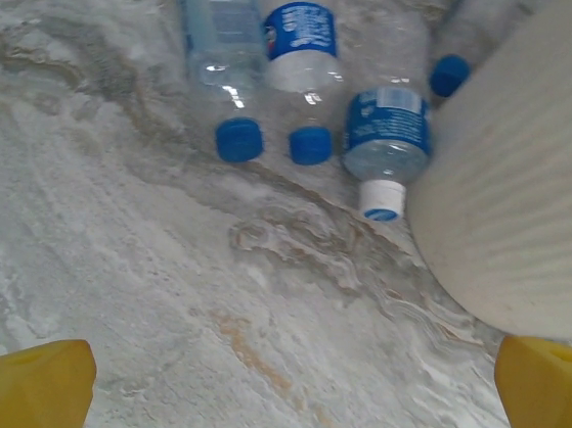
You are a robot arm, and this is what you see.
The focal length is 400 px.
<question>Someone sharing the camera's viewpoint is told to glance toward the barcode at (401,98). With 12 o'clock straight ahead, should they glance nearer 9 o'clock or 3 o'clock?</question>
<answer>3 o'clock</answer>
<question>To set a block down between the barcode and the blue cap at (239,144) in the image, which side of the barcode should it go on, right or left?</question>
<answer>Left</answer>
